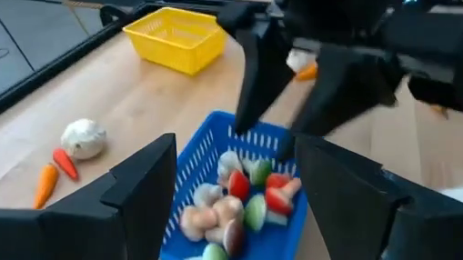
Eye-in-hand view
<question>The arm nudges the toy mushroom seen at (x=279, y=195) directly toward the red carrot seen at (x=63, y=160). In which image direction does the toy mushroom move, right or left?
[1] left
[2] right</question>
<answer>1</answer>
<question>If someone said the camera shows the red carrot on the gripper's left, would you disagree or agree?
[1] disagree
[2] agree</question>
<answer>2</answer>
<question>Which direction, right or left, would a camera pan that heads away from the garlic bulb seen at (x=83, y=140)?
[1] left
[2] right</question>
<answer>2</answer>
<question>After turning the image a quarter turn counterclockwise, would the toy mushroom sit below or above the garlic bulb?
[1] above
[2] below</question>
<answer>1</answer>
